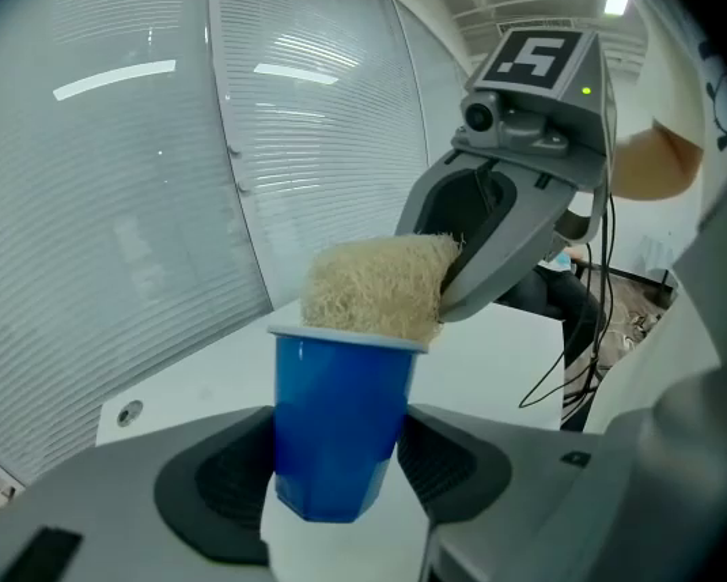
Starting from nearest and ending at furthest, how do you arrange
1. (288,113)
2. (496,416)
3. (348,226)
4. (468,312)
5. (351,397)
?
(351,397)
(468,312)
(496,416)
(288,113)
(348,226)

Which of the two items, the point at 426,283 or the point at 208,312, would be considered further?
the point at 208,312

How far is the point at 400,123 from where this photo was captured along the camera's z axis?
32.14 inches

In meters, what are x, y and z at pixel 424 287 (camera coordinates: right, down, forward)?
(0.027, -0.002, 0.089)

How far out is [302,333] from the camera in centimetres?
8.0

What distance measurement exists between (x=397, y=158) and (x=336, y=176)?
15.96 inches

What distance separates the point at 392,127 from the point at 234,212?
784mm

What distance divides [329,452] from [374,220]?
80.6 cm

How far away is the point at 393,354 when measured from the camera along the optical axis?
9.0 centimetres

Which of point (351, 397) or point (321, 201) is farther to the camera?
point (321, 201)

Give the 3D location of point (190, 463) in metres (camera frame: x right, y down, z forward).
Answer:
(-0.050, 0.052, 0.036)

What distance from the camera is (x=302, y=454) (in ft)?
0.238

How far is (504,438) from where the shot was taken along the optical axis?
5.7 cm

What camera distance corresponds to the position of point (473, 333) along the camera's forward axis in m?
0.350

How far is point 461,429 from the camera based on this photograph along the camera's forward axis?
69 mm

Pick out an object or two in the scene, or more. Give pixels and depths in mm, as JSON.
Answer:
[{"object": "blue cup", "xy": [343, 412], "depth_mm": 77}]

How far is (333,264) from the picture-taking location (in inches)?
3.23

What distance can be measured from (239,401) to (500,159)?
38.7 cm
